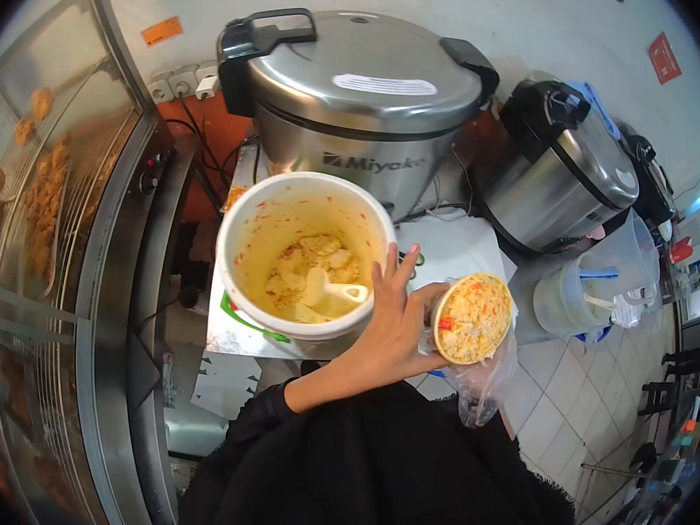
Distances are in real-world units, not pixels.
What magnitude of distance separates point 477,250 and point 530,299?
0.200 meters

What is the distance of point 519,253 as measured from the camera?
0.619 metres

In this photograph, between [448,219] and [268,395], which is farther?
[448,219]

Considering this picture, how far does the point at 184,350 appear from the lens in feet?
3.392

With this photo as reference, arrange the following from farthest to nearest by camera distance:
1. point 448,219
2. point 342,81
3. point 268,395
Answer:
point 448,219, point 268,395, point 342,81

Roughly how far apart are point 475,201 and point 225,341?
2.201 feet

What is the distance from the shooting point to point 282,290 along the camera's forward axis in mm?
483

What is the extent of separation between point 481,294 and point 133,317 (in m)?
0.650

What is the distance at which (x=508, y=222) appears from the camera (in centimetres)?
55.8

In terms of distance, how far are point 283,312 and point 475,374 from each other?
35.6 centimetres

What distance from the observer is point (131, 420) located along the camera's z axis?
0.374 metres

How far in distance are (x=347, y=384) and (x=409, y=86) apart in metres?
0.337

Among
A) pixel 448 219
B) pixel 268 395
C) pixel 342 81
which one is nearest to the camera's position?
pixel 342 81

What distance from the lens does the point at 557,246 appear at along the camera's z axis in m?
0.507

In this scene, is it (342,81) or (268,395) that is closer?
(342,81)

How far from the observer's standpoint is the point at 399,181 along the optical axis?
475 millimetres

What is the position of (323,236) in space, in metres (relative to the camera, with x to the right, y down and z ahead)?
(-0.049, -0.048, 0.492)

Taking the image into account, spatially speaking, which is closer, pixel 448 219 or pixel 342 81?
pixel 342 81

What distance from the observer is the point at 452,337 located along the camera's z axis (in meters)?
0.232

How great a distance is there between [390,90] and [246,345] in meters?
0.493

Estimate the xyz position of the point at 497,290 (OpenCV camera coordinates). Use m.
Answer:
(0.145, 0.027, 0.236)

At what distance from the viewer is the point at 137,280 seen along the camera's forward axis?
478mm

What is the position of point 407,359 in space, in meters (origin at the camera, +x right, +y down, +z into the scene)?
(0.054, 0.092, 0.239)
